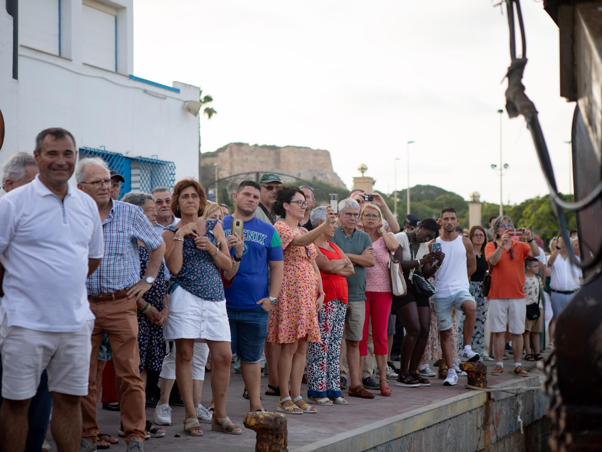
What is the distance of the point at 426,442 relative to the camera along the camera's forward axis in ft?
23.2

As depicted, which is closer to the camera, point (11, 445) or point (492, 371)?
point (11, 445)

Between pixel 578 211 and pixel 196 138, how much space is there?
14.7 m

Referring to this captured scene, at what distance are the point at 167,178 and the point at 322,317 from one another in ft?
32.3

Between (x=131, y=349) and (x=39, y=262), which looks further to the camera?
(x=131, y=349)

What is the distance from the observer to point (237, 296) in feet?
20.4

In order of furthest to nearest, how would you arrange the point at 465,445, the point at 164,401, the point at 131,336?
the point at 465,445, the point at 164,401, the point at 131,336

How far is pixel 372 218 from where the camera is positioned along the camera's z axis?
335 inches

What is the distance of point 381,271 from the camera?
8.20m

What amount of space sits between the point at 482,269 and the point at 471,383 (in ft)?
9.34

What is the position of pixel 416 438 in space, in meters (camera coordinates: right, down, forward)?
(1.18, 2.16, 6.88)

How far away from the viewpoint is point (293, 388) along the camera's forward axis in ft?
23.0

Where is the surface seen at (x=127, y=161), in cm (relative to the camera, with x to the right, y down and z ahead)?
(-389, -144, 1514)

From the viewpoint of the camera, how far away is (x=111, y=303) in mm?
5050

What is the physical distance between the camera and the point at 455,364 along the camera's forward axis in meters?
9.93

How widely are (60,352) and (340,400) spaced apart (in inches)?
158

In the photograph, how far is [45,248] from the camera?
3.93m

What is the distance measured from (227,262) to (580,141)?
331 centimetres

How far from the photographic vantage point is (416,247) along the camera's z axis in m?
9.06

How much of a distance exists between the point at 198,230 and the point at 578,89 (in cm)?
346

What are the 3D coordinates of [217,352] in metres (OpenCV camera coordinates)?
(-0.71, 1.08, 5.77)

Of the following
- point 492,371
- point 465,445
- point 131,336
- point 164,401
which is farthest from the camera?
point 492,371
